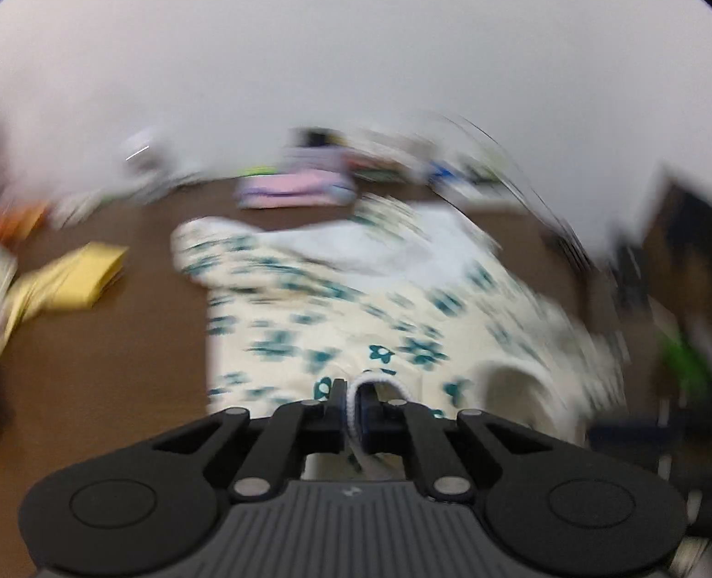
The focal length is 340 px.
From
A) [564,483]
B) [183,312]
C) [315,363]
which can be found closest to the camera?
[564,483]

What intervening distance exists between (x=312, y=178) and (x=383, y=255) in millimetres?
240

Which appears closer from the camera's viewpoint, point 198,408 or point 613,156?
point 198,408

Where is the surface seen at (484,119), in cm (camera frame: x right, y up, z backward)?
(28.8, 38.3, -66.8)

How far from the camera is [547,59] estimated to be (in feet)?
1.935

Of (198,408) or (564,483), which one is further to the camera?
(198,408)

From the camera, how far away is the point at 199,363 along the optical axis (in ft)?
0.789

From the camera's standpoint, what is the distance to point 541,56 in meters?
0.585

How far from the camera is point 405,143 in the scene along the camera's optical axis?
633 mm

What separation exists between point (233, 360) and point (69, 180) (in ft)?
2.245

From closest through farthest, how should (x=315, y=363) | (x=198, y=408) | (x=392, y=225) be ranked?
(x=198, y=408), (x=315, y=363), (x=392, y=225)

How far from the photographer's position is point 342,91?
596 millimetres

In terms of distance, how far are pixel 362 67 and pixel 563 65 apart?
1.683 ft

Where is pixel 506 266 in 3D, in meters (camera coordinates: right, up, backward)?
(0.179, 0.027, -0.384)

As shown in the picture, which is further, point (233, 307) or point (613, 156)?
point (613, 156)

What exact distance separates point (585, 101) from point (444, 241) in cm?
72.3

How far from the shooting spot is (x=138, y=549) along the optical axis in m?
0.033

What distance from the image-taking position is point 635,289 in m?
0.282

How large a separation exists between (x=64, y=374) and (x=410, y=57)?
74.0cm

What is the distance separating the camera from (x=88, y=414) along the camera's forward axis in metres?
0.185

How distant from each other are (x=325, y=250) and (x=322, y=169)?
13.05 inches

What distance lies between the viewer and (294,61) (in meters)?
0.544

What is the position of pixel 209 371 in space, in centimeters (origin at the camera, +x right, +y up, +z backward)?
(-10.8, -6.1, -23.4)
